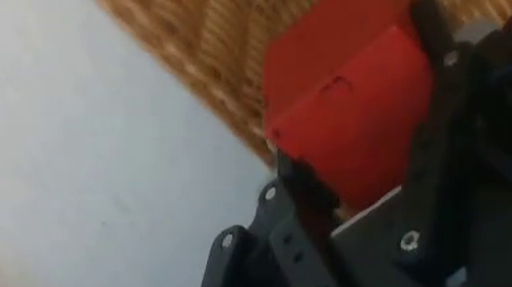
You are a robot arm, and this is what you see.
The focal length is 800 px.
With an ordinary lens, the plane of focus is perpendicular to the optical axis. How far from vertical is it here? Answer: 56°
